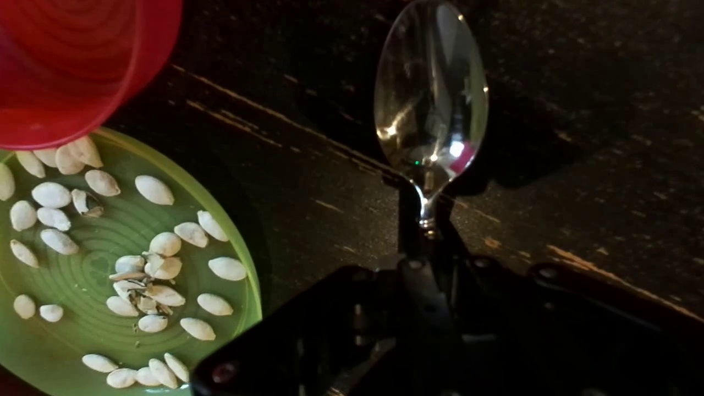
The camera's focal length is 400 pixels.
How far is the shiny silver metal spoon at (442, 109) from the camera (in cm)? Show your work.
Physical size: about 4.3 cm
Edge pixels: (373, 109), (488, 109)
Size in pixels = 488 - 373 = 115 px
Depth = focal length * physical size / size in pixels = 400 * 4.3 / 115 = 15.0 cm
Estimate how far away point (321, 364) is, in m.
0.105
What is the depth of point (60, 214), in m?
0.205
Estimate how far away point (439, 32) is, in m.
0.142
